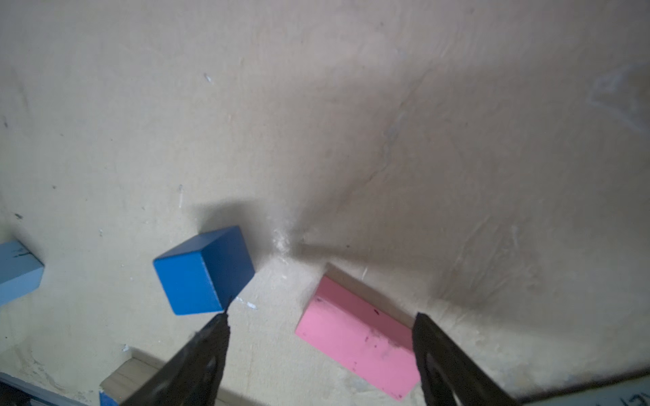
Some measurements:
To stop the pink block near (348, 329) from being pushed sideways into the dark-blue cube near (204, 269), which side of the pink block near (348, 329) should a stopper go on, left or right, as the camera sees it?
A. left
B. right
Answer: A
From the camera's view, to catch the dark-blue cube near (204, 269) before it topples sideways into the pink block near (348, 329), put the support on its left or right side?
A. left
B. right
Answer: B
